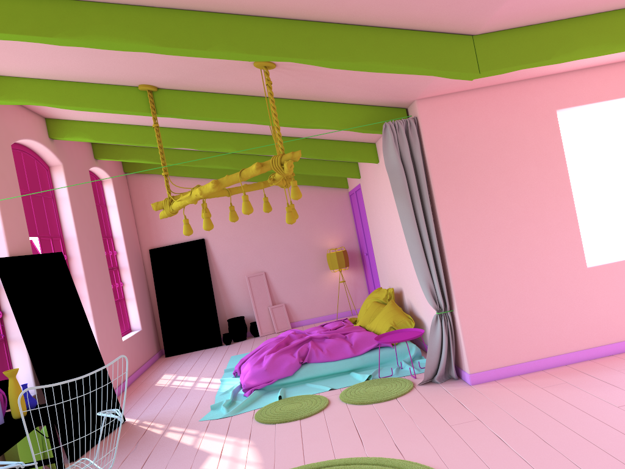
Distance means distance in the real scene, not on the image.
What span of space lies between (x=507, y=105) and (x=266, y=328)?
23.2ft

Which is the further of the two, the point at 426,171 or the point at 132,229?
the point at 132,229

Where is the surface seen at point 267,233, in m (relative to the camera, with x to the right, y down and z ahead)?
(-0.95, -0.15, 11.36)

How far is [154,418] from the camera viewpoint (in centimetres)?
657

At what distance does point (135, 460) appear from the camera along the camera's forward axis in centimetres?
522

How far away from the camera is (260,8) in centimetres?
357

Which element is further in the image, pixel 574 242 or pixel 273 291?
pixel 273 291

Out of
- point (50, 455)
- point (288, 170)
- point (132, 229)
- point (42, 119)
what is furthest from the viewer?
point (132, 229)

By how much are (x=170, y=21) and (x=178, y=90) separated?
206cm

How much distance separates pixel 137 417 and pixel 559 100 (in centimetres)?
608

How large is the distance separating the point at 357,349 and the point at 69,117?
4.99m

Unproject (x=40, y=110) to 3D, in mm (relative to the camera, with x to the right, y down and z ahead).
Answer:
(-3538, -1697, 7043)

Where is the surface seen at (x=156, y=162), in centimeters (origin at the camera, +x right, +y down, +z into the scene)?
(-271, -137, 941)

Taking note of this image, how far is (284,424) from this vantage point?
5.38 metres

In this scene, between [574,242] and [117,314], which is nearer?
[574,242]

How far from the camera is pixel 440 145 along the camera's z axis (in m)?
5.46

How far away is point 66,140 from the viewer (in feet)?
26.8

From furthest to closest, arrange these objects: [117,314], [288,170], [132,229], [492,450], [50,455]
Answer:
[132,229]
[117,314]
[50,455]
[288,170]
[492,450]

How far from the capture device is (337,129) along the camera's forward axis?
579 cm

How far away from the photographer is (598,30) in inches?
150

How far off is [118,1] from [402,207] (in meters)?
3.21

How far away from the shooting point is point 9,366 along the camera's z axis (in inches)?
227

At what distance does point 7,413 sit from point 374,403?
334 cm
